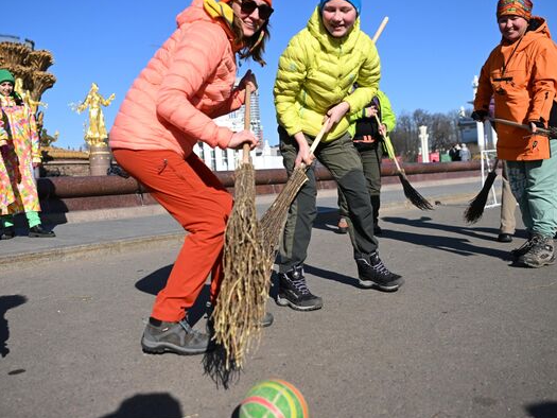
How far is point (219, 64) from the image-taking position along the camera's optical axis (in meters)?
3.08

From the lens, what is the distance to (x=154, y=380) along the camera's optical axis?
110 inches

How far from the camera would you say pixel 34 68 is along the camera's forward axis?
2303 cm

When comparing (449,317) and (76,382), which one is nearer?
(76,382)

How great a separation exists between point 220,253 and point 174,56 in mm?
1030

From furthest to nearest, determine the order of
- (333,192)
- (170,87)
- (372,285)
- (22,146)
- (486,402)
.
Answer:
(333,192), (22,146), (372,285), (170,87), (486,402)

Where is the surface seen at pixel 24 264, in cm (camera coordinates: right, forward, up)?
(-257, 603, -56)

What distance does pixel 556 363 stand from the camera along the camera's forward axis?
282cm

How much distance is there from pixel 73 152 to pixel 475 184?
15.2m

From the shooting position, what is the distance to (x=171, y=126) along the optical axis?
309 centimetres

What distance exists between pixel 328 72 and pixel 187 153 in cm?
133

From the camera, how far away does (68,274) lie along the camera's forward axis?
5.70m

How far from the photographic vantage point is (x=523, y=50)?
17.2ft

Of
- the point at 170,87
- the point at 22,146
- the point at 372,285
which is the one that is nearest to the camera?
the point at 170,87

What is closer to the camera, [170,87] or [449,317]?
[170,87]

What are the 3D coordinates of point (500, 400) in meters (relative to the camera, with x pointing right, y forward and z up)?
(0.87, 2.42, -0.75)

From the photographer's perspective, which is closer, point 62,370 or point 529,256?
point 62,370

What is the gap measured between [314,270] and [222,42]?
298cm

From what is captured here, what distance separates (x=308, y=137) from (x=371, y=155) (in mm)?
3574

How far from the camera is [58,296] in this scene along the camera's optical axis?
4.69 meters

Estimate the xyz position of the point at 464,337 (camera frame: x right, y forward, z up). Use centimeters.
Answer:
(98, 325, -68)

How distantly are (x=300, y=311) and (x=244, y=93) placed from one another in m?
1.48

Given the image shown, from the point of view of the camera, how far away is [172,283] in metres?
3.14
